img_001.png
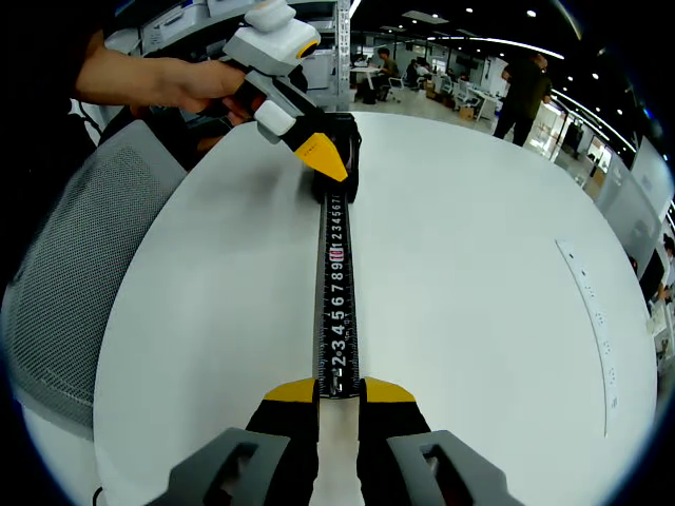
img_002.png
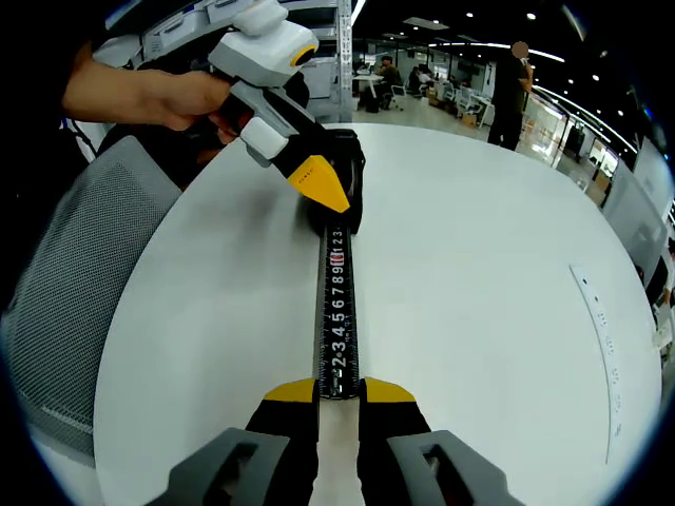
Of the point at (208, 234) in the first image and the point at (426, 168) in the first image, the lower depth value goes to the point at (208, 234) in the first image.
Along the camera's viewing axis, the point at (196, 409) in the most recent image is 111 millimeters out.
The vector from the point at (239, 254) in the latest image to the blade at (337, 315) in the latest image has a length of 125 millimeters.
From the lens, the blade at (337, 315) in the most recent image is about 134 millimeters away.
